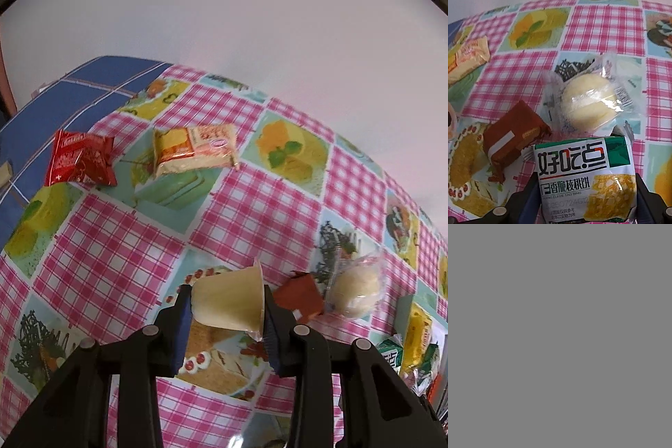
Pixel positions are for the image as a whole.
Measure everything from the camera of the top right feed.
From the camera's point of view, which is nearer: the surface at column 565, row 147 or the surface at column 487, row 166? The surface at column 565, row 147.
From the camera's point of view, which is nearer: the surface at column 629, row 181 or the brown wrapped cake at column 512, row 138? The surface at column 629, row 181.
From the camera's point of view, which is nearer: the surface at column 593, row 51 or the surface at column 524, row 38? The surface at column 593, row 51.
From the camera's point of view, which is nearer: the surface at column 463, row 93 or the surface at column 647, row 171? The surface at column 647, row 171.
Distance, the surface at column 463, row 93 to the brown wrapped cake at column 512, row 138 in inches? About 6.2in.
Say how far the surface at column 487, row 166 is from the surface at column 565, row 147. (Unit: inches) About 5.2in.
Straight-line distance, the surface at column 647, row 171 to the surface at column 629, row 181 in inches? About 3.2in.
